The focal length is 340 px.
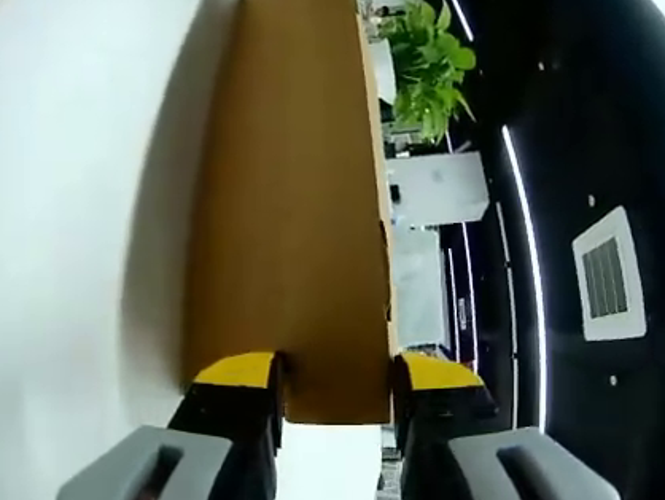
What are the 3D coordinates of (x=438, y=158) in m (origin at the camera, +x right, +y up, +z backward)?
(1.628, 1.364, -4.803)

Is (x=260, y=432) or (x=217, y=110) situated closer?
(x=260, y=432)

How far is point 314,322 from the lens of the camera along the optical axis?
0.129 metres

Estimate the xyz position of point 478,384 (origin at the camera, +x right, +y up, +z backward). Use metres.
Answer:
(0.043, -0.042, -0.089)

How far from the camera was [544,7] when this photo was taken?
2.097m

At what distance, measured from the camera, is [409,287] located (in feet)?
4.087

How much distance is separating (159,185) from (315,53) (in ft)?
0.370

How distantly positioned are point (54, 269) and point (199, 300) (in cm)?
7.5

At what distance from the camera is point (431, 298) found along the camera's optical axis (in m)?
1.242

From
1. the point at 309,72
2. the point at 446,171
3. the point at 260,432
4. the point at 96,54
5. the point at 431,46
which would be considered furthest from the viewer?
the point at 446,171

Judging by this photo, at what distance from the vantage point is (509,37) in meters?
3.002

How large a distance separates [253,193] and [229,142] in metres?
0.038

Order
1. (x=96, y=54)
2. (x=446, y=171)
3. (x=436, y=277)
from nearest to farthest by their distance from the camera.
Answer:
(x=96, y=54), (x=436, y=277), (x=446, y=171)

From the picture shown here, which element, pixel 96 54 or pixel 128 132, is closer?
pixel 96 54

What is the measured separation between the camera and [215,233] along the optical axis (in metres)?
0.156

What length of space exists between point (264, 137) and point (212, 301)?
8.5 centimetres

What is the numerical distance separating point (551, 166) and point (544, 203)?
17.34 inches

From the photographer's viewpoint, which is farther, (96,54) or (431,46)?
(431,46)

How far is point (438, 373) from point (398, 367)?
0.016m

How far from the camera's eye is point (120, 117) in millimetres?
111

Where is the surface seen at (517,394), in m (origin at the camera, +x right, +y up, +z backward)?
(2.887, -2.372, -4.361)

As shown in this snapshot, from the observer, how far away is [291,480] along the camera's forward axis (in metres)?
0.258

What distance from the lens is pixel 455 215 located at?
5.046 m
